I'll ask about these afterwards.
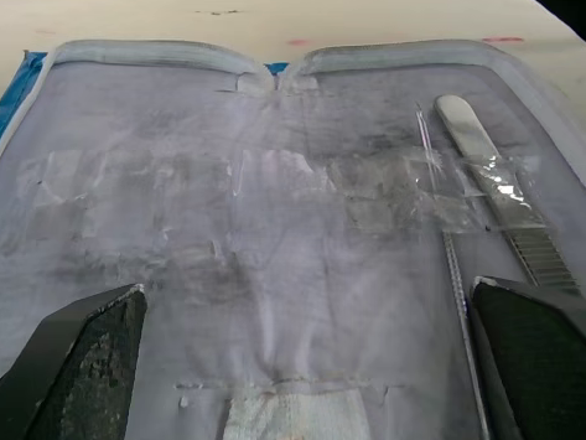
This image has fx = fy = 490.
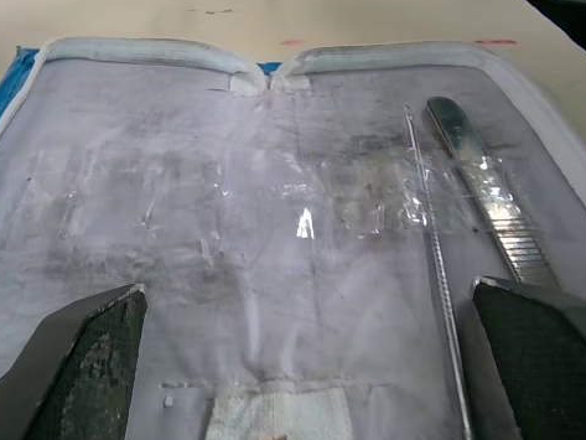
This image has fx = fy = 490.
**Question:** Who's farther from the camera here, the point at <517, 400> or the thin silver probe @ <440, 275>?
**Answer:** The thin silver probe @ <440, 275>.

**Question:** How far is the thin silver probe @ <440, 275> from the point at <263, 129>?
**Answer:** 7.0 cm.

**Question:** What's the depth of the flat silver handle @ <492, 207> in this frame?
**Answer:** 12.6 cm.

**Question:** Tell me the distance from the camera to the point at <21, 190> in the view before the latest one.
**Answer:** 12.4 cm.

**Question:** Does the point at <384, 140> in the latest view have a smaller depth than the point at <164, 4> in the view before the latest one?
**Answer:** Yes.

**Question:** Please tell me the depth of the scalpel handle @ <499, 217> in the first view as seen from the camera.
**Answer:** 12.2 cm.

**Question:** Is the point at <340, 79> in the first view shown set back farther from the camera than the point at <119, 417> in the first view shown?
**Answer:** Yes.

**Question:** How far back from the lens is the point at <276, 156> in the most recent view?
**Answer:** 13.9 cm.

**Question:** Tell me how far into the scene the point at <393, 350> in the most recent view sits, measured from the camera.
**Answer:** 9.5 cm.

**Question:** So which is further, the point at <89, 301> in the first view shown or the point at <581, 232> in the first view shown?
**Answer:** The point at <581, 232> in the first view shown.

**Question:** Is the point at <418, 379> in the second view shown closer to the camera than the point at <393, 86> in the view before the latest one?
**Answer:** Yes.

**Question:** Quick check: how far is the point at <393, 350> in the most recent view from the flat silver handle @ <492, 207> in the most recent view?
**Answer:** 5.2 cm.

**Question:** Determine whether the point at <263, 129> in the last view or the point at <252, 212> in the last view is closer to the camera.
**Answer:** The point at <252, 212> in the last view.

